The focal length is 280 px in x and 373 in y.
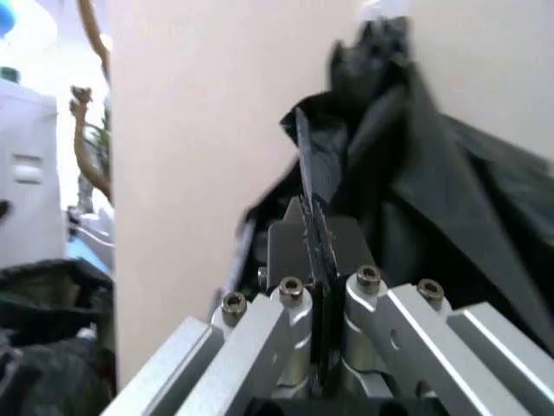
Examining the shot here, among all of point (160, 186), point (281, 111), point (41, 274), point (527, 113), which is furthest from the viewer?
point (41, 274)

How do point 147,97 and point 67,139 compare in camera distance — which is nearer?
point 147,97

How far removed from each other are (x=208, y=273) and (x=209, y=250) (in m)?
0.029

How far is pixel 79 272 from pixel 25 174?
0.331 m

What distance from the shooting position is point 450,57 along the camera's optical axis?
0.946 feet

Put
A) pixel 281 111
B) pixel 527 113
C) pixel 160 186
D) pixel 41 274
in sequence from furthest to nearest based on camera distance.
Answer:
pixel 41 274, pixel 160 186, pixel 281 111, pixel 527 113

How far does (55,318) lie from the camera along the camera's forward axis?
80.0 cm

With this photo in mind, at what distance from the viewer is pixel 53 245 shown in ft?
3.312

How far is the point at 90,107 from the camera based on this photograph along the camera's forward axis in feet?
3.484

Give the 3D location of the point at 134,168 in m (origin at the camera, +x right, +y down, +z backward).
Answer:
(-0.276, -0.061, -0.556)

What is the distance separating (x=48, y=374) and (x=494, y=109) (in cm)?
77.9

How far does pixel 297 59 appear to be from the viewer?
1.232 ft

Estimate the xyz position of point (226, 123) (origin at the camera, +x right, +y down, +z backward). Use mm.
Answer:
(-74, -100, -438)

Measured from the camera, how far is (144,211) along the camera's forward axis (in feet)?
1.779

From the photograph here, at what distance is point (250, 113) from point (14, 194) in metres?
0.994

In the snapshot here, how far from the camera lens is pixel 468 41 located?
0.280 meters

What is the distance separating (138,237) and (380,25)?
0.497m

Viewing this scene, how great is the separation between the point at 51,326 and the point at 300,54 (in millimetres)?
891

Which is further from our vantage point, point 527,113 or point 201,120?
point 201,120

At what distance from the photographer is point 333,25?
35.0cm

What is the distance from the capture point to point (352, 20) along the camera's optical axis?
338 mm

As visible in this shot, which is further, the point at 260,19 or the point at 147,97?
the point at 147,97

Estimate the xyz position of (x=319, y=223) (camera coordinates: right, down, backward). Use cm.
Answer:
(2.0, 0.4, -12.0)
